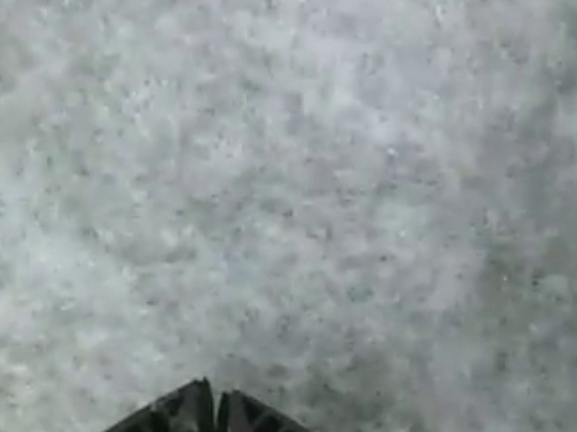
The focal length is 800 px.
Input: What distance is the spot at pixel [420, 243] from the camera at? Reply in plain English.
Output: About 13.6 cm from the camera.
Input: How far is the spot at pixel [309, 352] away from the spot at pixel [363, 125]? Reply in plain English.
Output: Estimated: 3.9 cm.
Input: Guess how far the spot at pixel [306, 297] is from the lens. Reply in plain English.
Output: 13.3 cm or so.
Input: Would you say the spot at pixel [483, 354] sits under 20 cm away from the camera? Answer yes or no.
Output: yes
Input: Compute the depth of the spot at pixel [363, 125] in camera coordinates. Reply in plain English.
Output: I'd estimate 13.8 cm.
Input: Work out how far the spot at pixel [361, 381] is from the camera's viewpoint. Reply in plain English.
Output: Somewhere near 13.2 cm.
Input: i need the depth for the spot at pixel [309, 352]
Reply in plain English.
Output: It's about 13.2 cm away.
